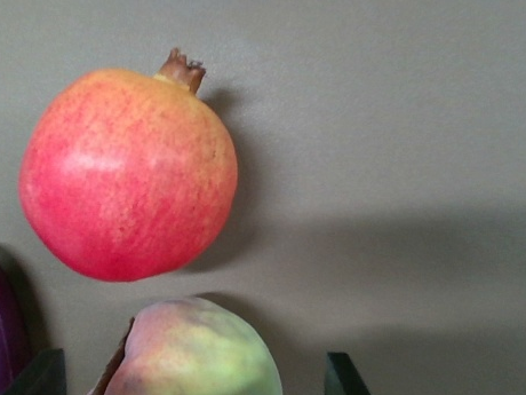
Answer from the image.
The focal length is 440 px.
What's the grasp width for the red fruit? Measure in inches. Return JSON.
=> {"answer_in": 3.0}
